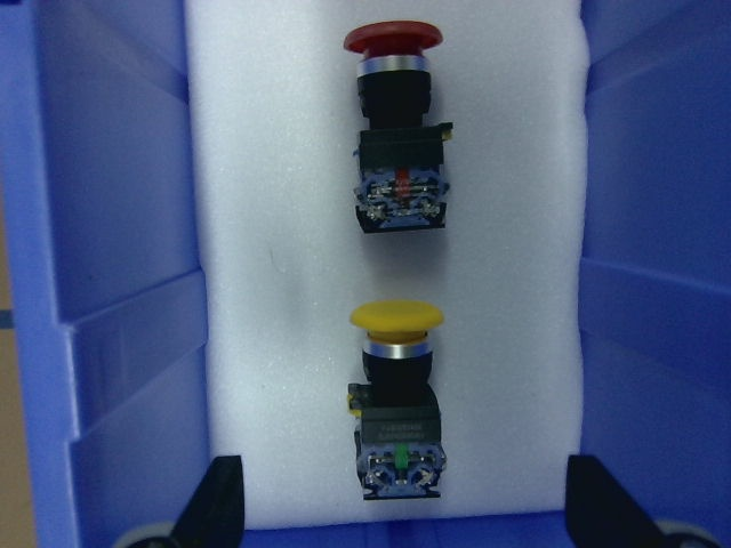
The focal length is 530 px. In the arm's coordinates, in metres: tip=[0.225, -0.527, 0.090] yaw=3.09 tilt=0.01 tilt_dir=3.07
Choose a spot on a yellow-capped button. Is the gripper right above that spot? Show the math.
Yellow-capped button: at (396, 387)
Spot straight below the gripper: (399, 413)
Error right in the picture ≈ 0.000 m
Error up in the picture ≈ 0.009 m
Picture right, in the arm's axes = (cos(yaw), sin(yaw)) = (cos(3.09), sin(3.09)) = (-0.999, 0.052)
Picture up, in the arm's axes = (-sin(yaw), cos(yaw)) = (-0.052, -0.999)
Move = error right × picture right + error up × picture up = 0.000 × (-0.999, 0.052) + 0.009 × (-0.052, -0.999) = (0.000, -0.009) m
New position = tip + move = (0.225, -0.527) + (0.000, -0.009) = (0.225, -0.536) m
Length of the move = √(0.000² + (-0.009)²) = 0.009 m
Lined up (within 0.02 m)? 0.009 < 0.02, so yes
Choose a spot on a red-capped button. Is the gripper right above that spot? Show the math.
Red-capped button: at (394, 126)
Spot straight below the gripper: (399, 413)
Error right in the picture ≈ -0.001 m
Error up in the picture ≈ 0.110 m
Picture right, in the arm's axes = (cos(yaw), sin(yaw)) = (cos(3.09), sin(3.09)) = (-0.999, 0.052)
Picture up, in the arm's axes = (-sin(yaw), cos(yaw)) = (-0.052, -0.999)
Move = error right × picture right + error up × picture up = -0.001 × (-0.999, 0.052) + 0.110 × (-0.052, -0.999) = (-0.005, -0.110) m
New position = tip + move = (0.225, -0.527) + (-0.005, -0.110) = (0.220, -0.637) m
Length of the move = √((-0.005)² + (-0.110)²) = 0.110 m
Lined up (within 0.02 m)? 0.110 ≥ 0.02, so no
